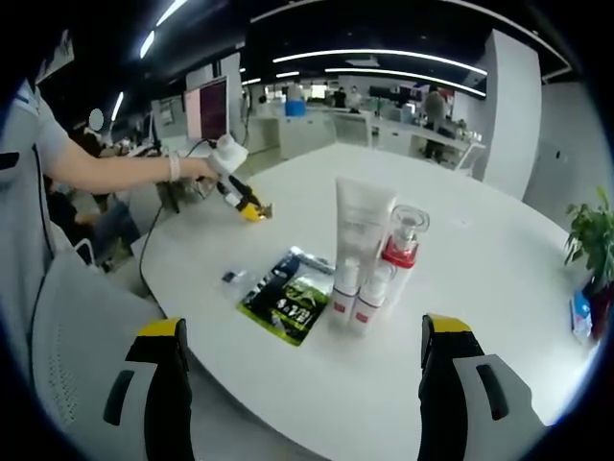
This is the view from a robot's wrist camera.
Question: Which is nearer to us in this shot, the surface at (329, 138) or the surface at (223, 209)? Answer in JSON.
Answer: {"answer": "surface at (223, 209)"}

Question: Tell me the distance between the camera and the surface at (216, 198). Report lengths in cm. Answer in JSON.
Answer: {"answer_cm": 58.3}

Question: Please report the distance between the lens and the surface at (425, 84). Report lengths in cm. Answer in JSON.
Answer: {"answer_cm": 298.0}

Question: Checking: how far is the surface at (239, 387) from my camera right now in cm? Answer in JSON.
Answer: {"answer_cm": 18.4}

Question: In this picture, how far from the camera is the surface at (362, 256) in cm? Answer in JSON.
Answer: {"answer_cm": 19.9}

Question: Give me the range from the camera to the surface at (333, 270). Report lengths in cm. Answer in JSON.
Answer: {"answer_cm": 33.9}

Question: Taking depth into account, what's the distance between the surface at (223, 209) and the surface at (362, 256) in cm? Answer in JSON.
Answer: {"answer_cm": 43.5}

